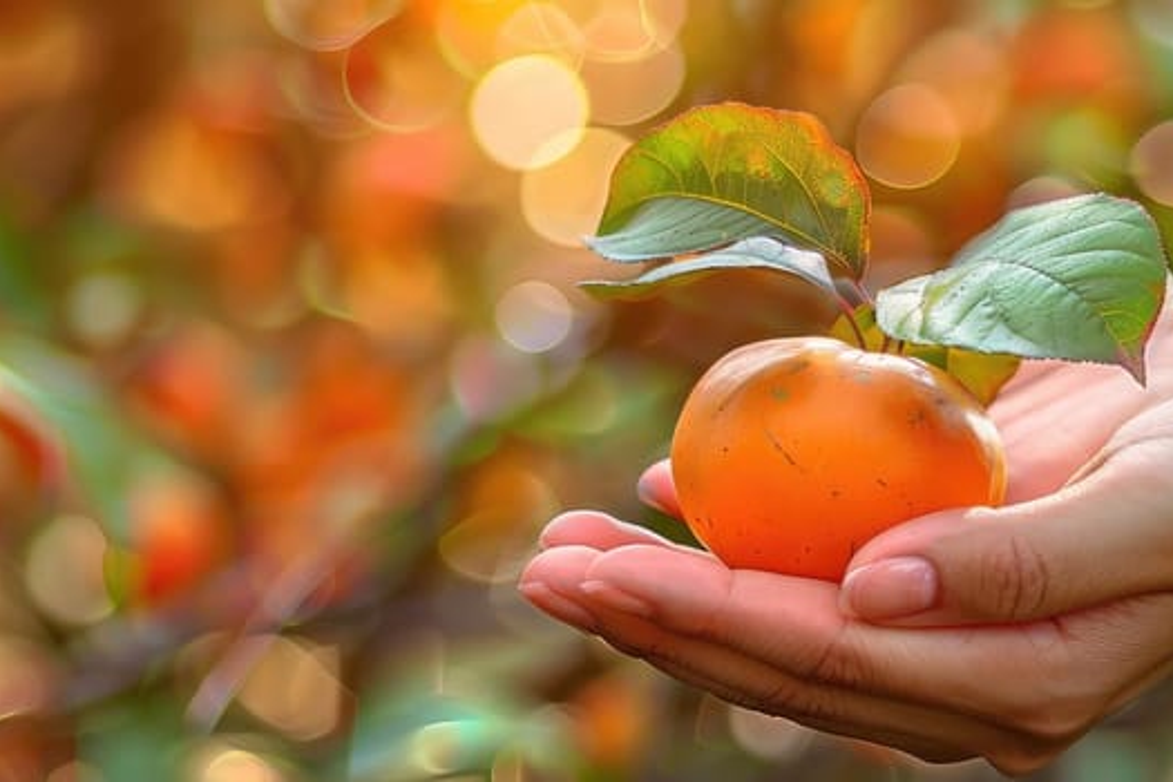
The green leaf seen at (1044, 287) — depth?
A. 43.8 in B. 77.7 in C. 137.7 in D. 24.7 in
D
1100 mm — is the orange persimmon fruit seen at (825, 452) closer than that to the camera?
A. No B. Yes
B
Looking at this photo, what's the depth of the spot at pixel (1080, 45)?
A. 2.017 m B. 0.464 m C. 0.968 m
C
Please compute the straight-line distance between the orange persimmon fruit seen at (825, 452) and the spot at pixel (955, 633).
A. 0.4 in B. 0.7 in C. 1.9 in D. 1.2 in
C
